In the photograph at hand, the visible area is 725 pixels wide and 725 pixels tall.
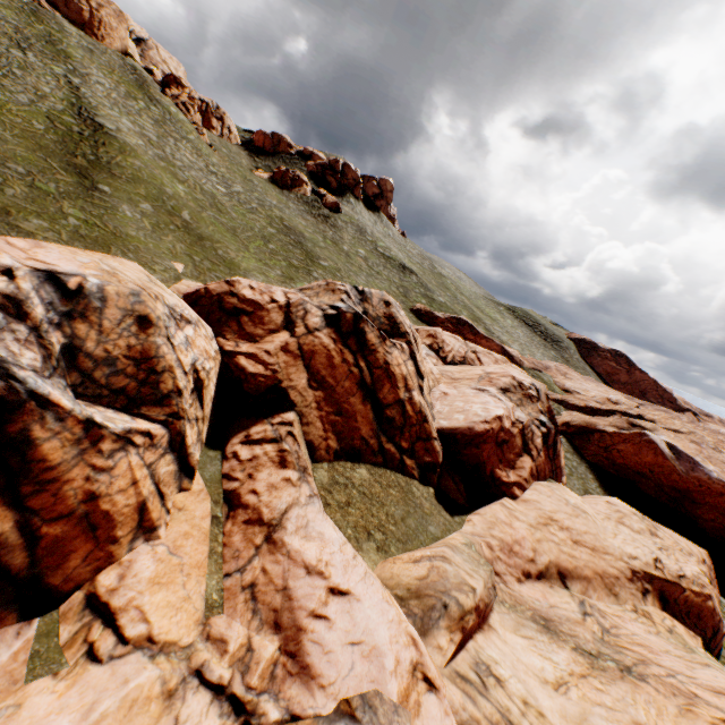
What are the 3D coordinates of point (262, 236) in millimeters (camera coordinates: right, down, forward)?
(-10674, -13448, 38594)

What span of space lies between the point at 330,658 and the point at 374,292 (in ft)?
65.6

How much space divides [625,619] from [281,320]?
2297cm

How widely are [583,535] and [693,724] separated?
9.75m

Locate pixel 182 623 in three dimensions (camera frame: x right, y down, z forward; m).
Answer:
(-5.08, 7.39, 10.27)

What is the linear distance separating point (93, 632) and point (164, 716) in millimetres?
2755

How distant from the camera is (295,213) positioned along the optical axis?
51531 millimetres

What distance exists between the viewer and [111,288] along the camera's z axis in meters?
11.4

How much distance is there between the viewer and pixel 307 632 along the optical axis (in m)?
10.6

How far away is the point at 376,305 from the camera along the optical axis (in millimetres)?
24688

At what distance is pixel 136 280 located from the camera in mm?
13047

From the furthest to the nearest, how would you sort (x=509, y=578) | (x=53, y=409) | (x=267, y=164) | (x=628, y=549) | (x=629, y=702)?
(x=267, y=164), (x=628, y=549), (x=509, y=578), (x=629, y=702), (x=53, y=409)

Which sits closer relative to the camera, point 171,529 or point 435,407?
point 171,529

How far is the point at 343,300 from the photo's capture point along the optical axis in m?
22.2

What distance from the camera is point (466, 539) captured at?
17922 mm

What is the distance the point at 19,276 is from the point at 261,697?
12.6 meters

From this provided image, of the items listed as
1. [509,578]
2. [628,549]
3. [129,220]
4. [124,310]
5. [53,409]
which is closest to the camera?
[53,409]

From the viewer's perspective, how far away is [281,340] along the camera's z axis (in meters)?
18.7

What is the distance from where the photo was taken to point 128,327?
461 inches

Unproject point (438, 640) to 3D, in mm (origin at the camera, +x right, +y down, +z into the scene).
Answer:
(2510, 9128, 11898)

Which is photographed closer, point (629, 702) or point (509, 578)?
point (629, 702)

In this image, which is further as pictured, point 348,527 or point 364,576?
point 348,527

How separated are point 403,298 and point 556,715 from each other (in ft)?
142
